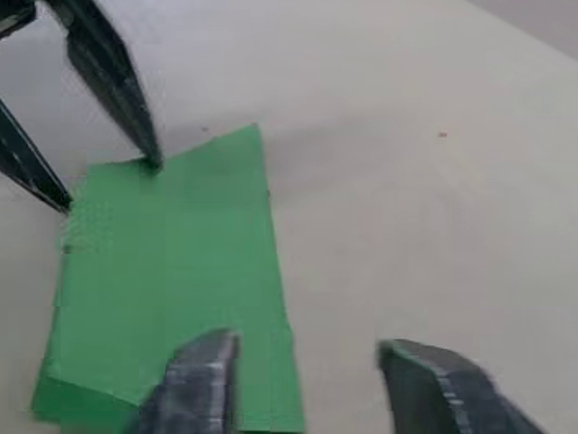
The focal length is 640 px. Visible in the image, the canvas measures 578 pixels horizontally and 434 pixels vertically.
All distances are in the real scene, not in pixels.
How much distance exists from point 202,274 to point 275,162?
6.4 centimetres

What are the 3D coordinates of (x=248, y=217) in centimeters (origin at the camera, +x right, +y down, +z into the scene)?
(-1.4, 0.0, 22.4)

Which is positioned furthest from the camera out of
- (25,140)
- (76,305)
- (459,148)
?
(459,148)

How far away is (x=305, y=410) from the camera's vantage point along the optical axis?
16.8cm

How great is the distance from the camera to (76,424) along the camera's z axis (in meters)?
0.163

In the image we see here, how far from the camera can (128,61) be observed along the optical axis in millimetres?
215

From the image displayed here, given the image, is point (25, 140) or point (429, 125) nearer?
point (25, 140)

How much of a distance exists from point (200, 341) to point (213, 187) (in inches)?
5.50

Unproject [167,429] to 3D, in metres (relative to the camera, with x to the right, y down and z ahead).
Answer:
(-0.013, 0.023, 0.067)

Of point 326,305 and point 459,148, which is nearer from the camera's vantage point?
point 326,305

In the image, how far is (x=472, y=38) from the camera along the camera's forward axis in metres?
0.328

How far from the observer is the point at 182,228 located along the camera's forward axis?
21.2 cm

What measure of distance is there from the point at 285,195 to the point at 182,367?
0.157 meters

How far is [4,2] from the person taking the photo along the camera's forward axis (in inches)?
8.34

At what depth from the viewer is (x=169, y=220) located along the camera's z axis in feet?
0.698

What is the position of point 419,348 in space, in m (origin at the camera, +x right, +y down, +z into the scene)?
(0.019, 0.020, 0.095)

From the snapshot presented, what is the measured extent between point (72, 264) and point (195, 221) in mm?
47

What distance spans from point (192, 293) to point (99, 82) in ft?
0.263

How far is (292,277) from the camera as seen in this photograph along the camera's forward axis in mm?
205

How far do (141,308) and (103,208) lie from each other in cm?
3.9

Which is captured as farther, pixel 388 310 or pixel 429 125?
pixel 429 125

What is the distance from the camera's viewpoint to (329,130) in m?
0.263

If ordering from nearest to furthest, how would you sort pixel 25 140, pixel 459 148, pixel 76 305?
pixel 76 305
pixel 25 140
pixel 459 148
